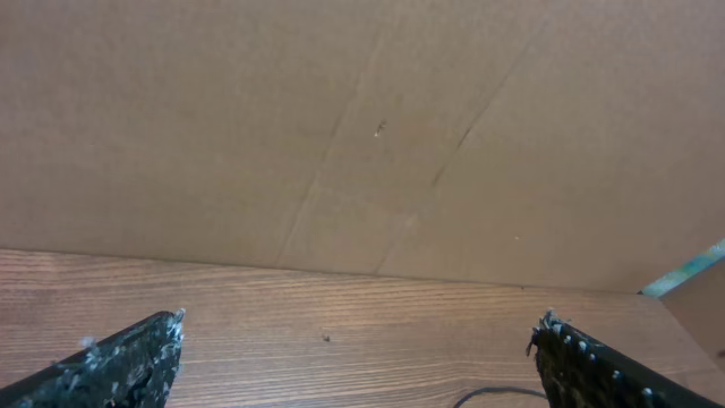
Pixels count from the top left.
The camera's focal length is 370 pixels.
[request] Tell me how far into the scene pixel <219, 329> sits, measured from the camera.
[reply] Approximately 39.2 centimeters
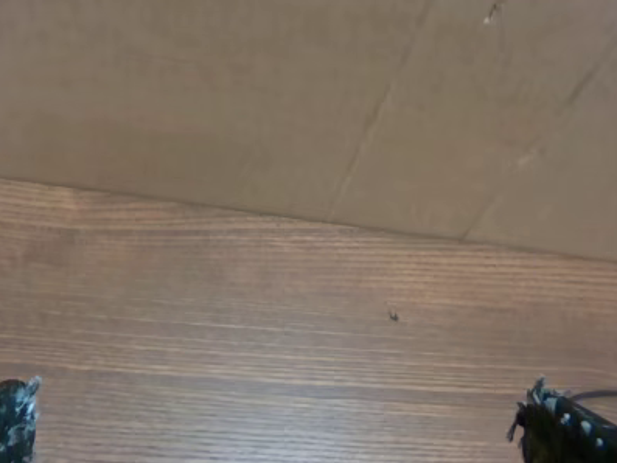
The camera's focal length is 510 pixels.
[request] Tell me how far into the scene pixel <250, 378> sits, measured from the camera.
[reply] Approximately 37.6 centimeters
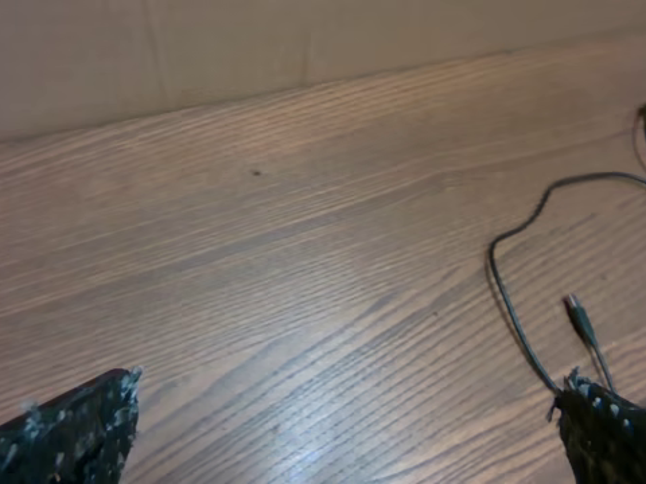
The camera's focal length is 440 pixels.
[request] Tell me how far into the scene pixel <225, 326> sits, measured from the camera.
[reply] Approximately 34.5 centimeters
